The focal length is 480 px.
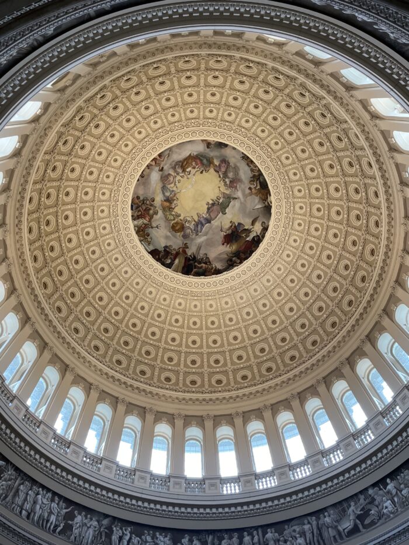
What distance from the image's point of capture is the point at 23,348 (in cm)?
2202

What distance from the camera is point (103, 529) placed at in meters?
17.8

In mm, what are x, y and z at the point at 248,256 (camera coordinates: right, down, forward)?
(2841, -1054, 30891)

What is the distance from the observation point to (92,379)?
79.9ft

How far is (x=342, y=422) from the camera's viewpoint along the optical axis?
70.6 ft

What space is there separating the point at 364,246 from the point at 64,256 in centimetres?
1640

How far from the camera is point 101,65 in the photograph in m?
19.4

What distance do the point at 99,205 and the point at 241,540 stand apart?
19.1 meters

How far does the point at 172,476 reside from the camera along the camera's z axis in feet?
69.5

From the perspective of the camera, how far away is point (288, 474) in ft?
68.4

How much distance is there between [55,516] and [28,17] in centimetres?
1582

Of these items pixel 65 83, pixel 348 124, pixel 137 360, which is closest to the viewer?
pixel 65 83

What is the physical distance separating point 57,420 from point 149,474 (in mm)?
4697

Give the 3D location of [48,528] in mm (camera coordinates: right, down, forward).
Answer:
(-5412, 8915, 16672)

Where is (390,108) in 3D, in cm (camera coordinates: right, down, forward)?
(720, -633, 1855)

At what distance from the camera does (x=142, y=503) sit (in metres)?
19.3

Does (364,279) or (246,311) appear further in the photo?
(246,311)

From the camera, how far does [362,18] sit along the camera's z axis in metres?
10.9

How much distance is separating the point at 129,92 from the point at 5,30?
15043mm

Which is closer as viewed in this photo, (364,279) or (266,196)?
(364,279)

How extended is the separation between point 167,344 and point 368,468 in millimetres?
14529

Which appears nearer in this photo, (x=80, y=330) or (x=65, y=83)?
(x=65, y=83)

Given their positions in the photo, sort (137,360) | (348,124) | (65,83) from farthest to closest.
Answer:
(137,360)
(348,124)
(65,83)
